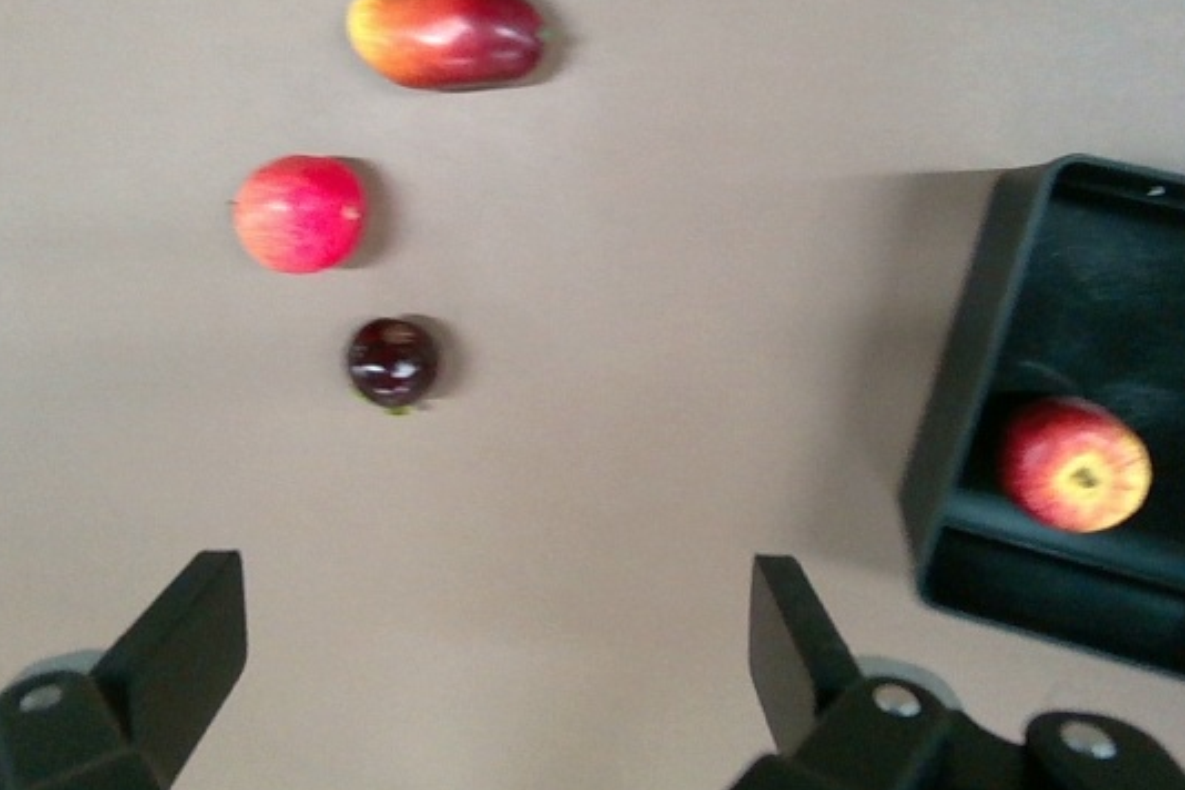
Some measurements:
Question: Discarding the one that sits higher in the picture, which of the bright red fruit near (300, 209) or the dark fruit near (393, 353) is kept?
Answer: The dark fruit

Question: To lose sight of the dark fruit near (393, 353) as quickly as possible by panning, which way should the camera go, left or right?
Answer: Right

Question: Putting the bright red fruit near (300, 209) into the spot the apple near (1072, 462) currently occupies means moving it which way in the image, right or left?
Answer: Right

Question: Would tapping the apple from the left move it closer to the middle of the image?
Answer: No

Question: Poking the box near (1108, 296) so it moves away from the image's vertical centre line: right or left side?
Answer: Left

